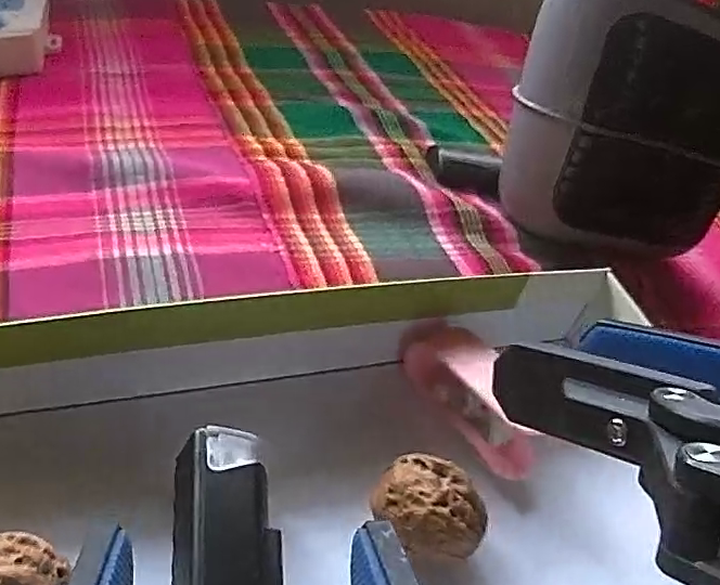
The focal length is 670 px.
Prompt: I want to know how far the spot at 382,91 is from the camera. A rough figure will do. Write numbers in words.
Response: Thirty-eight centimetres.

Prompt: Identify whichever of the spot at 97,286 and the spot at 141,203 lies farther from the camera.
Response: The spot at 141,203.

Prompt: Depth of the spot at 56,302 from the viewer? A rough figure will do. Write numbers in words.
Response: Twenty centimetres.

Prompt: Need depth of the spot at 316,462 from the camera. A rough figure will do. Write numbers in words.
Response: Eighteen centimetres.

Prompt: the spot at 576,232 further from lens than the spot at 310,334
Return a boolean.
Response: True

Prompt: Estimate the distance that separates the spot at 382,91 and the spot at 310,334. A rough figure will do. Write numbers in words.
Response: Twenty-three centimetres.

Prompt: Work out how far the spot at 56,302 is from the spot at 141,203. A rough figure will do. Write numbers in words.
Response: Six centimetres.

